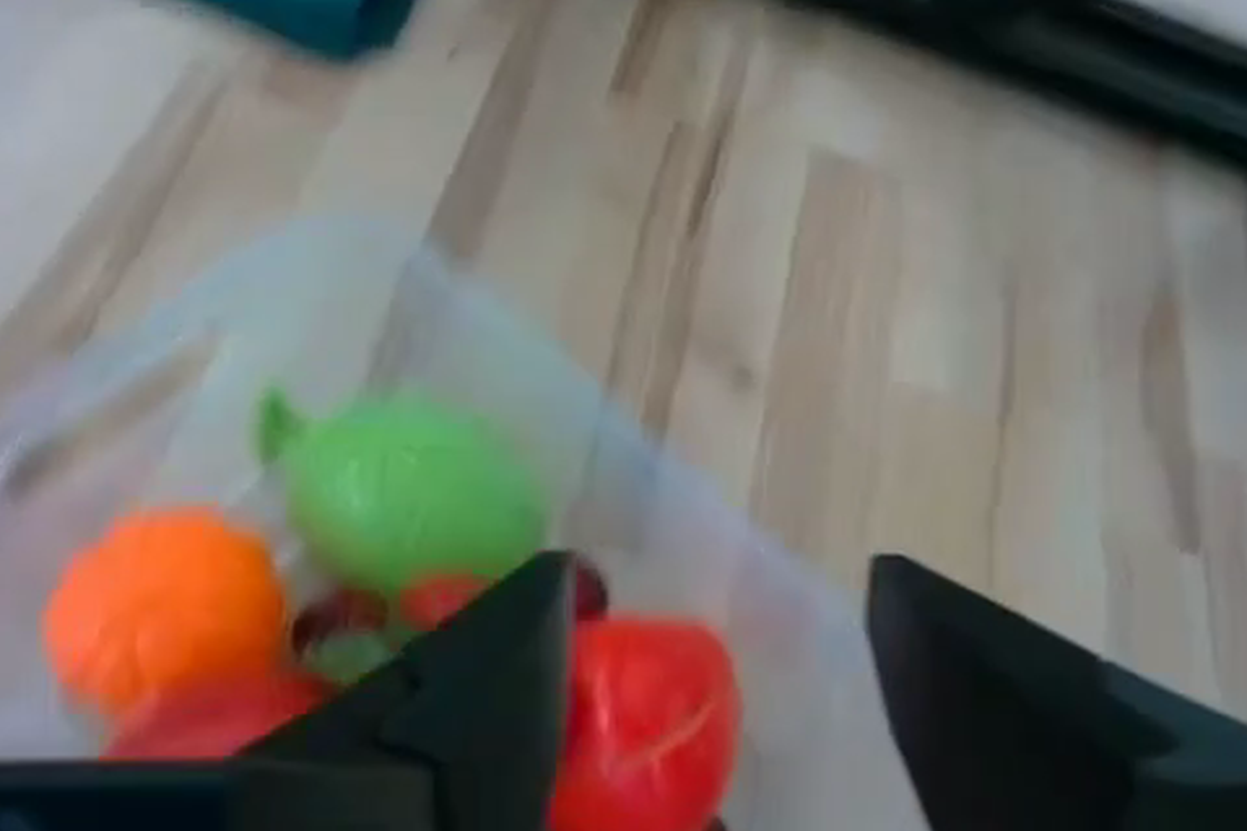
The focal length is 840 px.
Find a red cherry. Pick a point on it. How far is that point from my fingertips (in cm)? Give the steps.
Where the fingertips would meet: pixel (724, 589), depth ≈ 11.0 cm
Red cherry: pixel (346, 611), depth ≈ 21.1 cm
Ahead = object depth − fingertip depth = 21.1 − 11.0 = 10.1 cm
Right of the fingertips ≈ -8.5 cm
Down from the fingertips ≈ 2.3 cm
Distance = √(ahead² + right² + down²) = √(10.1² + (-8.5)² + 2.3²) = 13.4 cm
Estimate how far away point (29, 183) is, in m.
0.27
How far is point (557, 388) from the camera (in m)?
0.28
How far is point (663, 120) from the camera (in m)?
0.34
